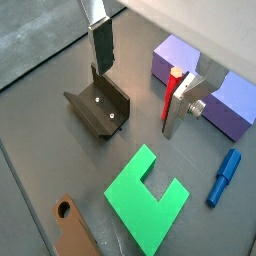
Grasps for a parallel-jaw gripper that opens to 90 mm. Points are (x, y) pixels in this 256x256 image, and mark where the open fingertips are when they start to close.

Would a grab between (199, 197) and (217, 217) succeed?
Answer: No

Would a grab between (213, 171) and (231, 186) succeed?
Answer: Yes

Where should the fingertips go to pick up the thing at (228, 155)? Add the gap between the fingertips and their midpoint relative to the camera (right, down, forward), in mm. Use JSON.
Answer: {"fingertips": [[211, 168], [233, 189]], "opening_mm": 44, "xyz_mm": [180, 71, 289]}

